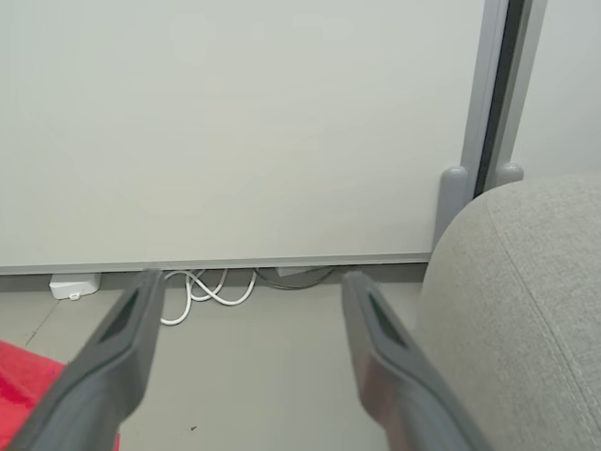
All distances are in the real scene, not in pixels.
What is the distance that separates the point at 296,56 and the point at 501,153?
0.34m

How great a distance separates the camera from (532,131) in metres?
0.69

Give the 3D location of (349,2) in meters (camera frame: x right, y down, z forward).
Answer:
(0.061, -0.286, 0.603)

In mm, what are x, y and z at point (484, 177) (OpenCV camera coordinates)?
(288, -74, 744)

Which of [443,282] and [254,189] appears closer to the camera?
[443,282]

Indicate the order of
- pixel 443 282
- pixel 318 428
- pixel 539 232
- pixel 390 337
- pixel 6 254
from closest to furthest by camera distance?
pixel 390 337 → pixel 539 232 → pixel 443 282 → pixel 318 428 → pixel 6 254

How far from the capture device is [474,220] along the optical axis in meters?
0.43

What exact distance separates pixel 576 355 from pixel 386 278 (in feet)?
1.99

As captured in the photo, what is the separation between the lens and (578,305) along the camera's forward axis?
0.29 m

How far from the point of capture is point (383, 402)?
0.260ft

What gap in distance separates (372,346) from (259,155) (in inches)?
25.39

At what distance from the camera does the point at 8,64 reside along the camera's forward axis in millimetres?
632

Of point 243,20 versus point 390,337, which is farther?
point 243,20

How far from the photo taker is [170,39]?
621 mm

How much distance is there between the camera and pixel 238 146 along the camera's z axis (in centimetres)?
70.0

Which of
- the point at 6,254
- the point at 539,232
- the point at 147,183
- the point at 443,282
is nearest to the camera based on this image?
the point at 539,232

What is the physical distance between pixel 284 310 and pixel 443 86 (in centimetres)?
43.8

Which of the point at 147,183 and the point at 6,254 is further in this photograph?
the point at 6,254

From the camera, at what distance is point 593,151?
27.78 inches

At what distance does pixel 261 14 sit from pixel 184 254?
16.51 inches

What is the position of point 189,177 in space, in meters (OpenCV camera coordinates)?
(-0.183, -0.079, 0.726)

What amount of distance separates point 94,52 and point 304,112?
1.021ft

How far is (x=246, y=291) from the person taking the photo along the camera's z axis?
2.794 feet
